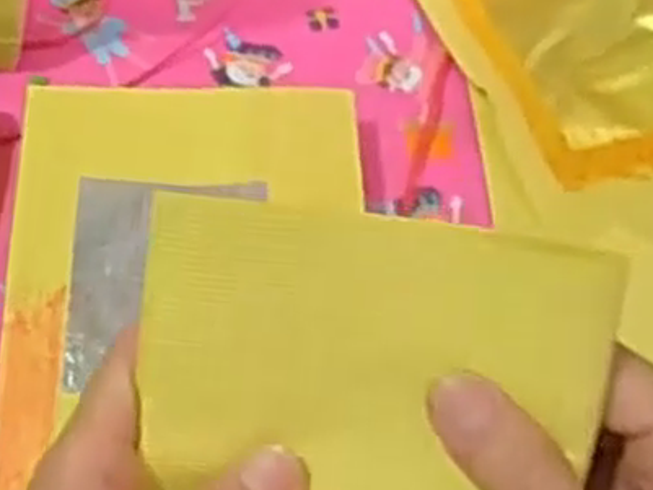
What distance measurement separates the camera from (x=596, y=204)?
556mm

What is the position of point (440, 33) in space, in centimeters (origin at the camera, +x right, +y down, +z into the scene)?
(5.9, -11.2, 60.4)

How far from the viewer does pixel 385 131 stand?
57.6 cm

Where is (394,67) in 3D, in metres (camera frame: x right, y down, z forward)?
(0.035, -0.093, 0.597)

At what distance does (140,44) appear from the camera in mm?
589

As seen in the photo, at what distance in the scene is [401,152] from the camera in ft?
1.874

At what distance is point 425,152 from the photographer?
572 millimetres

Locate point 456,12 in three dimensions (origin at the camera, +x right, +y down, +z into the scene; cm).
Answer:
(6.8, -12.4, 61.1)

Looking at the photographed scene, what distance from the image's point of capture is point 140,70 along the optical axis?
581mm

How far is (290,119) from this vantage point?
523 millimetres

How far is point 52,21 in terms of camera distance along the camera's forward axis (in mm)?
586

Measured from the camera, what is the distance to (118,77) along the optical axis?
22.74 inches
